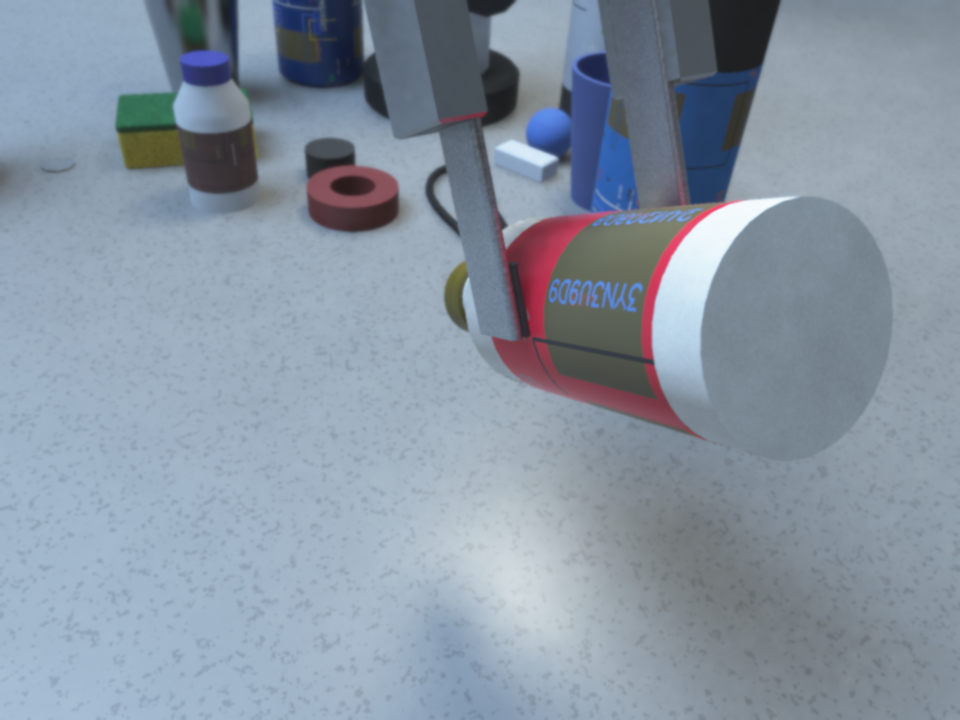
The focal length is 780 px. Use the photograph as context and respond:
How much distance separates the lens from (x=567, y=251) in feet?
0.68

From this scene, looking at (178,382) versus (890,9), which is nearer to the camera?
(178,382)

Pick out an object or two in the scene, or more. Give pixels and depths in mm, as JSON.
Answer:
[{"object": "cap", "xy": [328, 154], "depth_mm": 583}]

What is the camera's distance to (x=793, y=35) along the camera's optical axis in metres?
0.98

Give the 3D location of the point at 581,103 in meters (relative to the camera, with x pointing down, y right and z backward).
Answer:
(-0.176, 0.070, -0.537)

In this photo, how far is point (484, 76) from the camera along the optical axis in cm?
69.5

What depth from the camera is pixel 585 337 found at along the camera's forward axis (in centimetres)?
19.2

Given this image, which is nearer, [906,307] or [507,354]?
[507,354]

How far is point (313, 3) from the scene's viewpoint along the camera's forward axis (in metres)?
0.69

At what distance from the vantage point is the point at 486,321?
0.23 metres

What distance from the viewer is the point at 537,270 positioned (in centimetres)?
21.5

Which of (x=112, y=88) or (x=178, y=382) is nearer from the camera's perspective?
(x=178, y=382)

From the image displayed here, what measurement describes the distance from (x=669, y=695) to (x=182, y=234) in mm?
412

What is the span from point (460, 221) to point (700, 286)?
0.09 metres

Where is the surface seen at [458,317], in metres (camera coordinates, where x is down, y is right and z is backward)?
(-0.016, -0.008, -0.296)

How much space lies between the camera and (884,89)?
2.754 ft

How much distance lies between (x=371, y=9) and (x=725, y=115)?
0.25 meters

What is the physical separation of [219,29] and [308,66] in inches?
3.72
